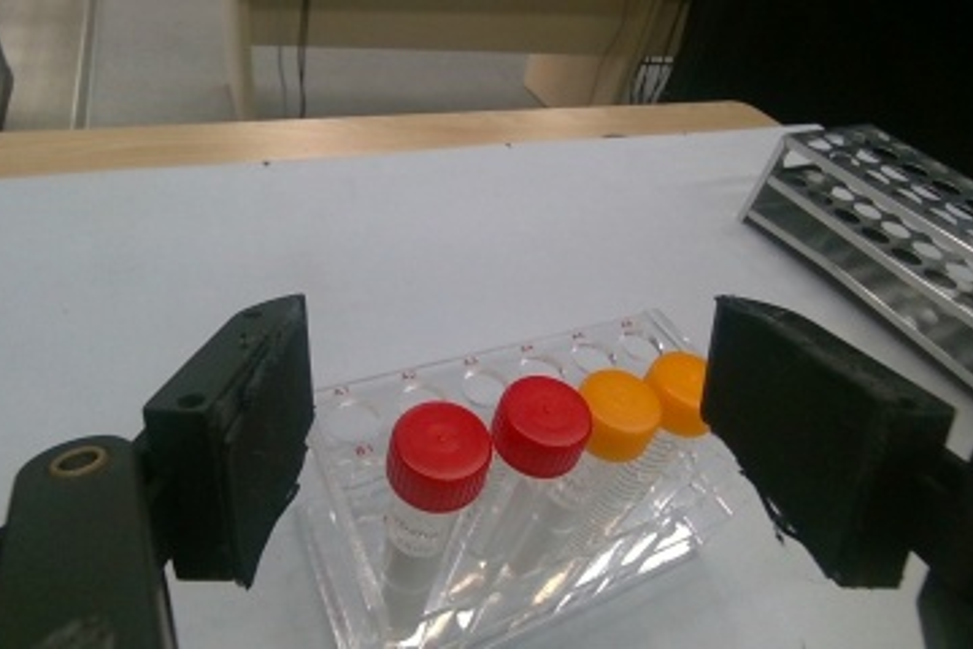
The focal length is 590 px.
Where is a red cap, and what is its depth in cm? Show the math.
Position in the image: (439, 461)
Edge pixels: (425, 510), (451, 405)
Size in pixels = sqrt((451 - 425)**2 + (510 - 405)**2) = 108 px
True size ~ 2.2 cm
Depth = focal length * true size / size in pixels = 590 * 2.2 / 108 = 12.0 cm
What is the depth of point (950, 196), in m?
0.379
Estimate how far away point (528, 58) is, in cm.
234.1
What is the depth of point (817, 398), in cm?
7.7
